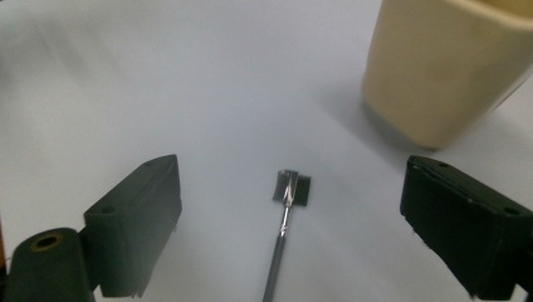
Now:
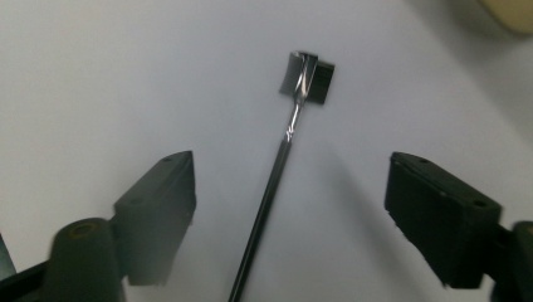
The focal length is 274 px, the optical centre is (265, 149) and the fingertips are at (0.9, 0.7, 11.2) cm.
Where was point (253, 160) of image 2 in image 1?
[255, 254]
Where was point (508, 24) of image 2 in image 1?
[419, 144]
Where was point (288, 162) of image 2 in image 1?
[285, 252]
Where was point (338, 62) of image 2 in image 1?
[313, 175]
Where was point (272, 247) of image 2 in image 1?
out of view
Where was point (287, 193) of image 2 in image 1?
[287, 274]
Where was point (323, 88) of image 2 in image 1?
[304, 194]
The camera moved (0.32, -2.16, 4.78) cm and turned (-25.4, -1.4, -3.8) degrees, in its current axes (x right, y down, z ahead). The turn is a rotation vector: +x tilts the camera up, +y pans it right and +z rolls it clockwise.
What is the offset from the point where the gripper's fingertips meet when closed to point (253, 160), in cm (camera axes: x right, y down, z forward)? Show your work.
In image 1: (255, 254)
Lens distortion: small
Corrected for the turn = (255, 254) rotated by (25.4, 1.4, 3.8) degrees = (260, 127)
Parallax in y = 127 - 160 = -33 px
Pixels from centre = 127 - 149 = -22 px
Depth = (focal length × move down - pixels from centre × move ahead) / parallax = (274 × (-2.16) - (-22) × 4.78) / (-33) = (-591.84 - (-105.16)) / (-33) = -486.68 / (-33) = 14.7 cm
Right of the camera = (x - centre x) × depth / focal length = (253 - 265) × 14.7 / 274 = -0.6 cm
Down from the camera = (y - centre y) × depth / focal length = (160 - 149) × 14.7 / 274 = 0.6 cm
Offset = (right, down, depth) - fingertips = (-0.6, 0.6, 14.7) - (0.9, 0.7, 11.2) = (-1.5, -0.1, 3.5) cm
Between the fingers? no
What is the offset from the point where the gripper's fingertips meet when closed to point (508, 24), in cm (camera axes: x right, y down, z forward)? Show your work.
In image 1: (419, 144)
Lens distortion: small
Corrected for the turn = (419, 144) rotated by (25.4, 1.4, 3.8) degrees = (450, 24)
Parallax in x = 450 - 508 = -58 px
Pixels from centre = 450 - 265 = 185 px
Depth = (focal length × move right - pixels from centre × move ahead) / parallax = (274 × 0.32 - 185 × 4.78) / (-58) = (87.68 - 884.3) / (-58) = -796.62 / (-58) = 13.7 cm
Right of the camera = (x - centre x) × depth / focal length = (508 - 265) × 13.7 / 274 = 12.2 cm
Down from the camera = (y - centre y) × depth / focal length = (24 - 149) × 13.7 / 274 = -6.2 cm
Offset = (right, down, depth) - fingertips = (12.2, -6.2, 13.7) - (0.9, 0.7, 11.2) = (11.3, -6.9, 2.5) cm
Between the fingers? no
